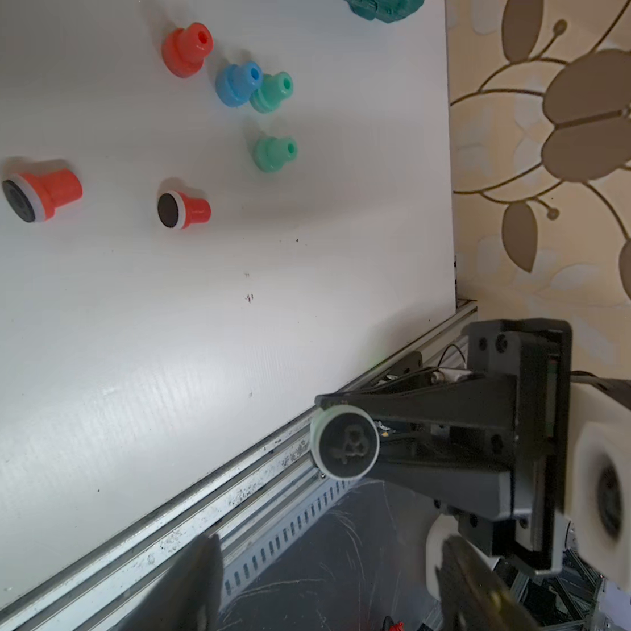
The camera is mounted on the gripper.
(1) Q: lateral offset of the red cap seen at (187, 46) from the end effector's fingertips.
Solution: 4.0 inches to the left
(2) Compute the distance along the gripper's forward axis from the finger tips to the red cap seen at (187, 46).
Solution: Approx. 10.3 inches
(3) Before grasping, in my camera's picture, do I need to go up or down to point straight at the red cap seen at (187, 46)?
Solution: Up
